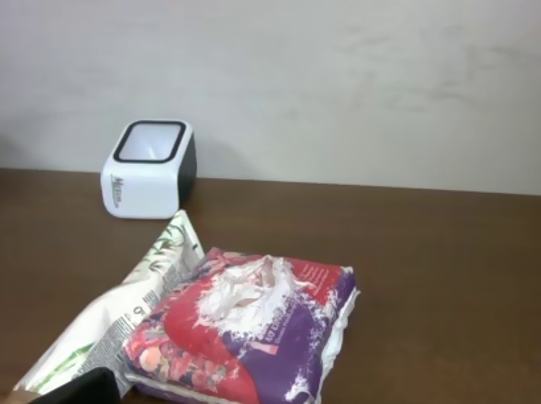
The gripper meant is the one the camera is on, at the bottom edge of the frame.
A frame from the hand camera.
Centering the tool tip on the pink-and-purple packet calls for a sideways translation of 6.0 cm to the left.
Projected onto the approach axis, the distance from the fingertips to the pink-and-purple packet comes to 13.6 cm.
